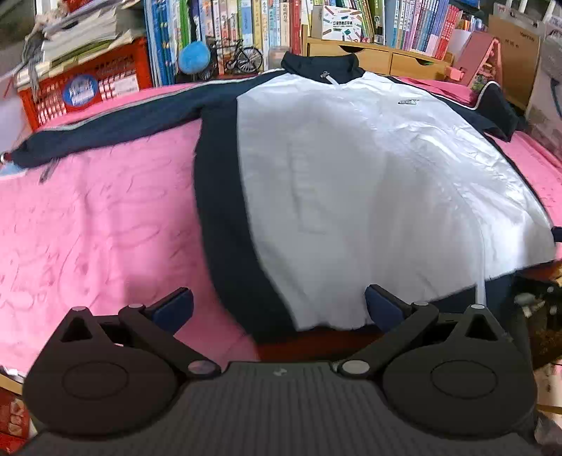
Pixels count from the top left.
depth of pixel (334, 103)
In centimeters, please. 35.0 cm
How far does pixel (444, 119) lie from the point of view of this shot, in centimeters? 34.5 cm
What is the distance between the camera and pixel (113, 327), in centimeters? 7.6 cm
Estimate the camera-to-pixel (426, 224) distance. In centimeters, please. 16.7 cm
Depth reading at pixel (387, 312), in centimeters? 10.6 cm
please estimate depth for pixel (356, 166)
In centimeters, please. 22.8 cm
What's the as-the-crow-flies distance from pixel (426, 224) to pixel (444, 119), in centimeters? 30.1 cm
